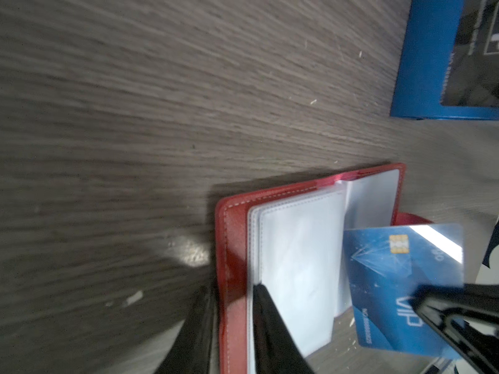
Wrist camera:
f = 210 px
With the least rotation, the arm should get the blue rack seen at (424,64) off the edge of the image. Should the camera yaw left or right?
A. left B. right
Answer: A
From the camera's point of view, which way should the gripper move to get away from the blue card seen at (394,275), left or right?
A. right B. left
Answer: B
